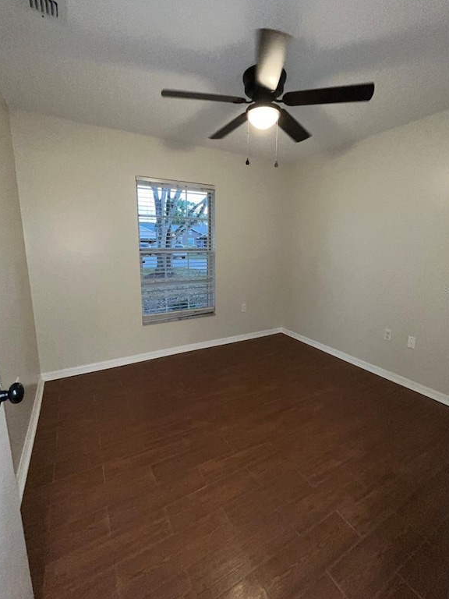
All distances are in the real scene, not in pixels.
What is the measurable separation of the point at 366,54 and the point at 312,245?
7.08ft

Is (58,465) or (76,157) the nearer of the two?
(58,465)

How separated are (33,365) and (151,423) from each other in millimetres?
1170

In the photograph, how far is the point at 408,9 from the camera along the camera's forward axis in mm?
1252

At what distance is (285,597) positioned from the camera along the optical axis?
3.66 ft

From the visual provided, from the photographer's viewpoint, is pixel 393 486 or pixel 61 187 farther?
pixel 61 187

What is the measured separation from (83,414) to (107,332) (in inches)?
37.9

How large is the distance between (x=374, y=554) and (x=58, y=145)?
3663 mm

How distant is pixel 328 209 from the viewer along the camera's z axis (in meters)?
3.26

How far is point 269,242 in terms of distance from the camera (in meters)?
3.85

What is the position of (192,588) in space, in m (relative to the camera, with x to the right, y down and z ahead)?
(-0.12, 1.16, 1.15)

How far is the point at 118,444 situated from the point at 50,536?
0.61 metres

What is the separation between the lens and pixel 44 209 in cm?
257

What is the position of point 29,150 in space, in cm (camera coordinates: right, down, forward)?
(-175, -135, 244)

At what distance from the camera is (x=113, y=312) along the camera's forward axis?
3.05m

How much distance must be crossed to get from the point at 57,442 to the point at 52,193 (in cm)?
214

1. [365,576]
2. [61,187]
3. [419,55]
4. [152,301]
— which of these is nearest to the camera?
[365,576]

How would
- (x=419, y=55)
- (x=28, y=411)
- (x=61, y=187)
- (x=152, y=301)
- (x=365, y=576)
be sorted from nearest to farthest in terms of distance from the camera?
(x=365, y=576)
(x=419, y=55)
(x=28, y=411)
(x=61, y=187)
(x=152, y=301)

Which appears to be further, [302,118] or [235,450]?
[302,118]

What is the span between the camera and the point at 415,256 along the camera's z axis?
248 cm

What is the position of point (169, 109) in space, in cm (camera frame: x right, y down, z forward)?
(-47, -164, 228)

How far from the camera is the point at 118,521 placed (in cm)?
142

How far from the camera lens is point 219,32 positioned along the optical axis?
1.44 m
